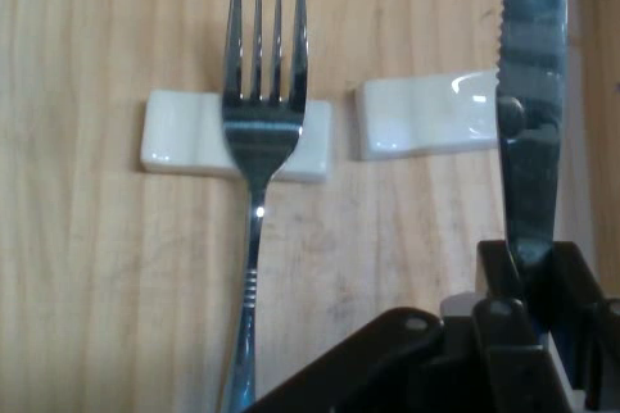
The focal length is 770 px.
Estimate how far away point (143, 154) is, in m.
0.303
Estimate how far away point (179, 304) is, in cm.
30.8
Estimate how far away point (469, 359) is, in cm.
13.4
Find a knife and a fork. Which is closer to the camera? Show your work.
Knife: at (535, 108), depth ≈ 17.2 cm
Fork: at (262, 146), depth ≈ 30.3 cm
Comparison: 17.2 < 30.3
Answer: knife
